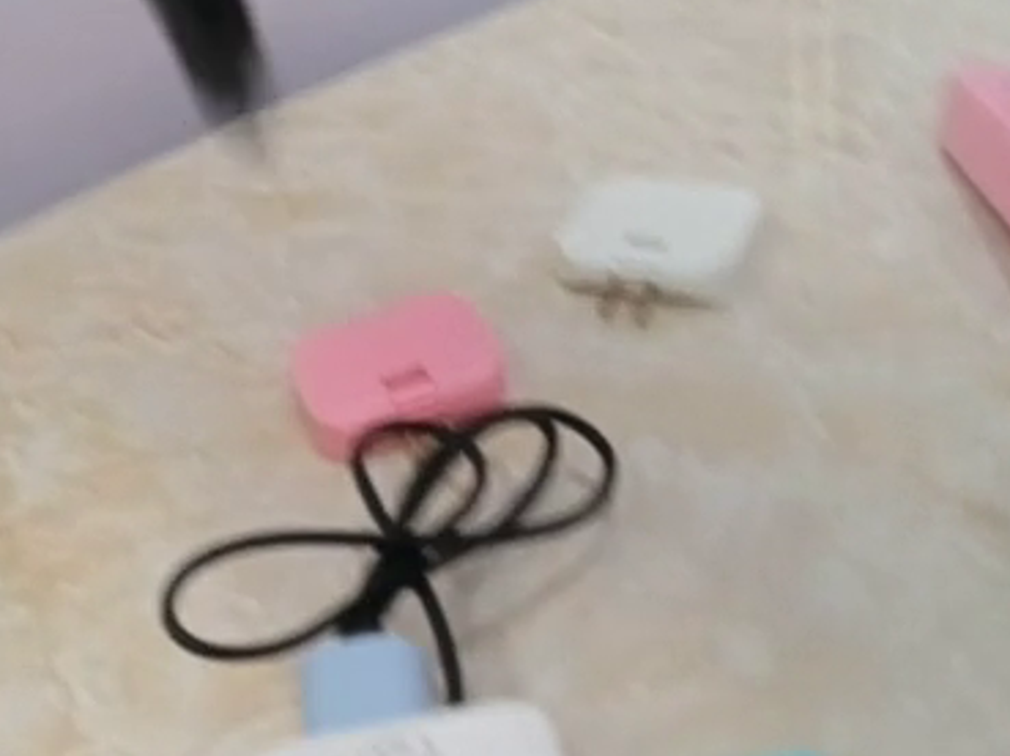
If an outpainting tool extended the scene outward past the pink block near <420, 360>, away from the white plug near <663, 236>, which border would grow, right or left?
Left

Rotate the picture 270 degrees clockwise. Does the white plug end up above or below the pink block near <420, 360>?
Above

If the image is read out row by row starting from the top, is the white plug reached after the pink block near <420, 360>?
No

